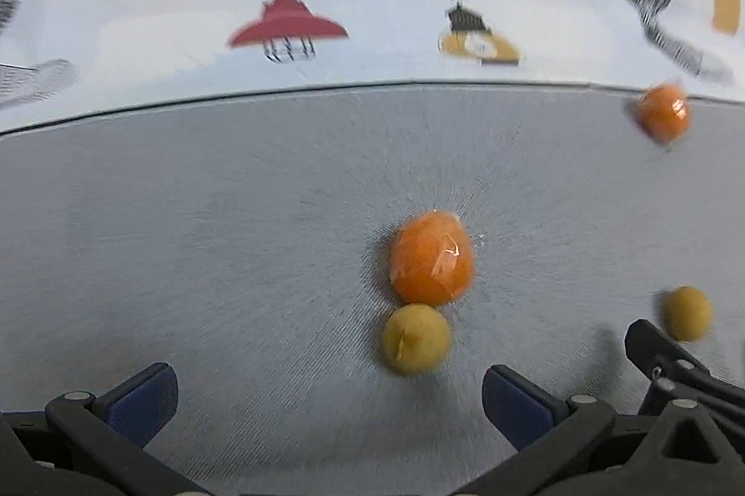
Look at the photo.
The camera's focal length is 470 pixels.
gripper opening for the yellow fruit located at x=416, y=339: 2.7 centimetres
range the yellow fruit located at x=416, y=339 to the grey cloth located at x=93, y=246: 15.2 centimetres
